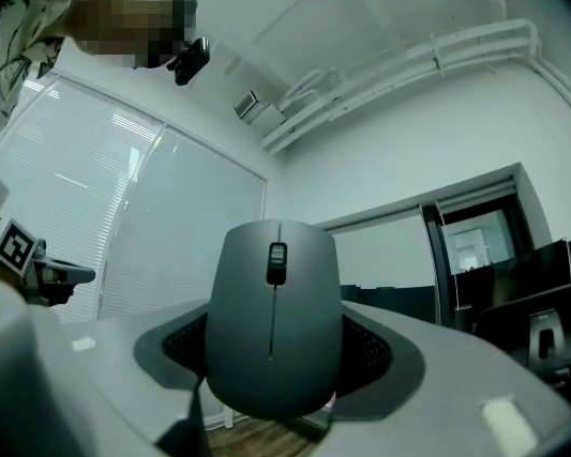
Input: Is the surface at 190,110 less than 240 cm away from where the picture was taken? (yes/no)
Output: yes
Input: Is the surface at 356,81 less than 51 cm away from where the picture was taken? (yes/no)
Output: no
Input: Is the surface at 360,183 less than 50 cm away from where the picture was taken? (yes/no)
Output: no
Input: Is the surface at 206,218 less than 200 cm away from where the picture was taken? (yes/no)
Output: yes
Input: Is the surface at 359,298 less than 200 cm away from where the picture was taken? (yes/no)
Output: yes
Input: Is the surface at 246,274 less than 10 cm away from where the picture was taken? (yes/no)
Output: yes
